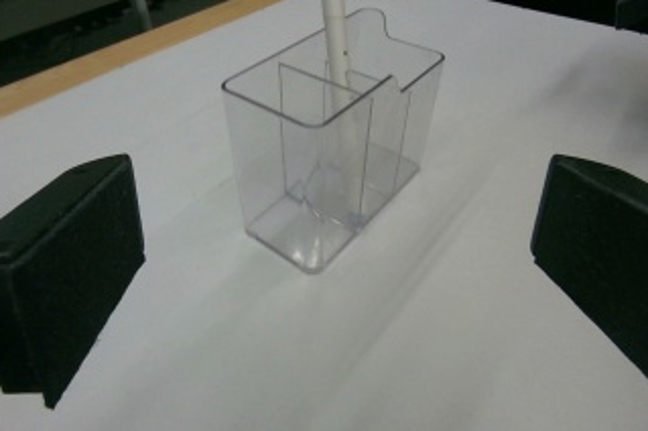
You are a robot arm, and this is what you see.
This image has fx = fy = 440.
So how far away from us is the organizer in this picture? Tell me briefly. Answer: The camera sees the organizer at a depth of 20.1 centimeters.
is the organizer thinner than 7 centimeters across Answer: No.
